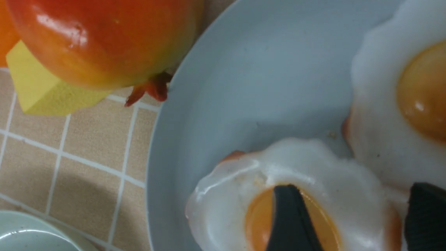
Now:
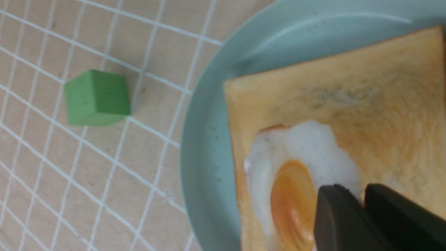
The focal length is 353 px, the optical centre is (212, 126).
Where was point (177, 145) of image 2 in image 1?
out of view
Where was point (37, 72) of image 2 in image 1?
out of view
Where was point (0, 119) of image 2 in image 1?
out of view
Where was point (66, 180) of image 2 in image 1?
out of view
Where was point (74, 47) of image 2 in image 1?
out of view
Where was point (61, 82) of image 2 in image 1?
out of view
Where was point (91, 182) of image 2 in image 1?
out of view
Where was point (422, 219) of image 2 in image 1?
on the gripper
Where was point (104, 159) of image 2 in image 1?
out of view
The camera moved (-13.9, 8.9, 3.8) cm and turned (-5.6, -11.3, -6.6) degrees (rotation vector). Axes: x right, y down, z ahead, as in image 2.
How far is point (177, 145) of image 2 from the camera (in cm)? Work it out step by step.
In image 1: out of view, so can't triangulate
Depth by eye ≈ 26.3 cm
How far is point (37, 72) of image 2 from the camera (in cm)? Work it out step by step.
In image 1: out of view, so can't triangulate
Depth by eye ≈ 37.3 cm
